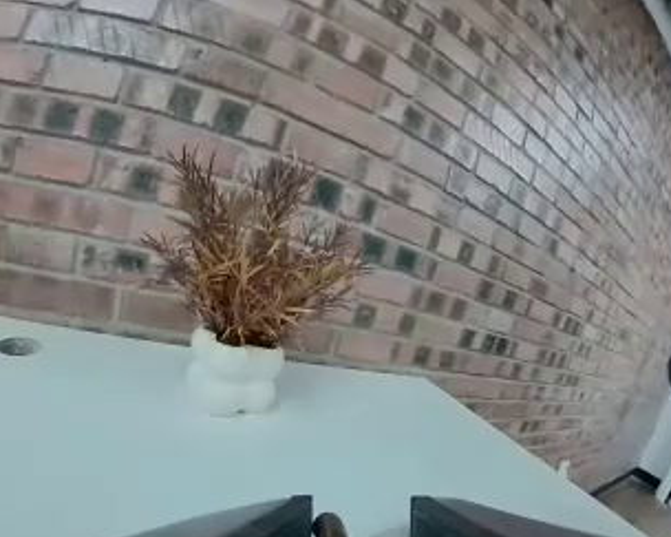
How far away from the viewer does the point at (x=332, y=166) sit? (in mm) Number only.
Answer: 544
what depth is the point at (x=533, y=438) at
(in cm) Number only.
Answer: 95.3
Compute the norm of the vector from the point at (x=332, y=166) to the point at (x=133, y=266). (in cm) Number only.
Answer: 33.5
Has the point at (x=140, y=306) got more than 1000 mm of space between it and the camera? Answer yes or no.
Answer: No.
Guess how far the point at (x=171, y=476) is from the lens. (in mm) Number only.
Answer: 216
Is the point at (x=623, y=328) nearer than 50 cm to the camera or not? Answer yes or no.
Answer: No.
